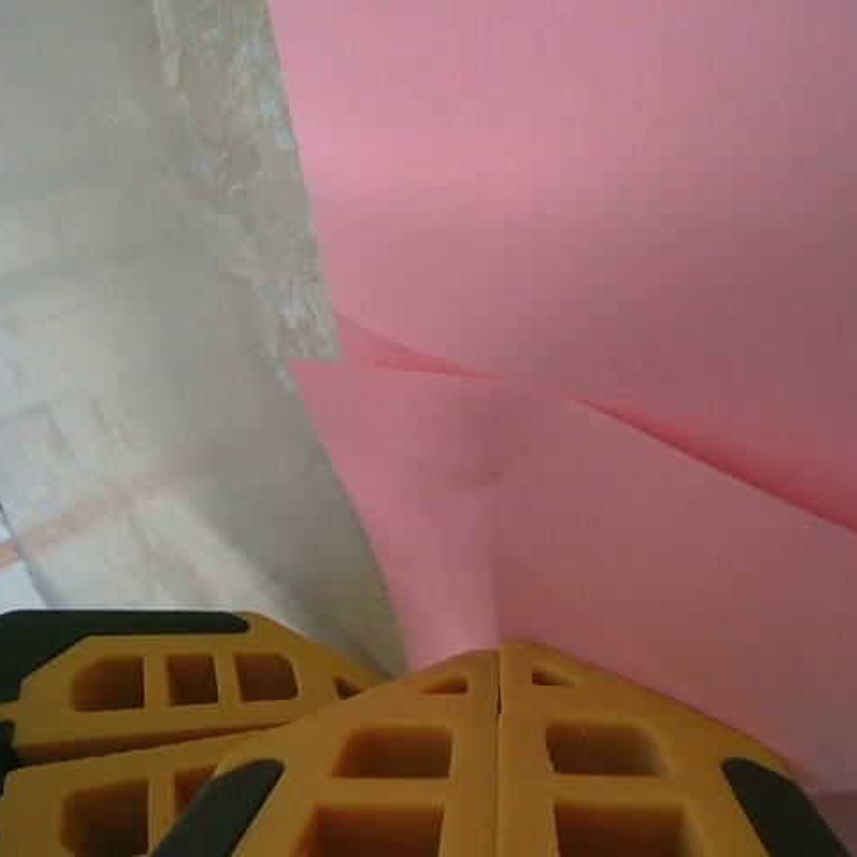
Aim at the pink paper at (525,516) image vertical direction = up
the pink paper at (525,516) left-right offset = right 0.002 meters
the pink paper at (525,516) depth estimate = 0.079 meters
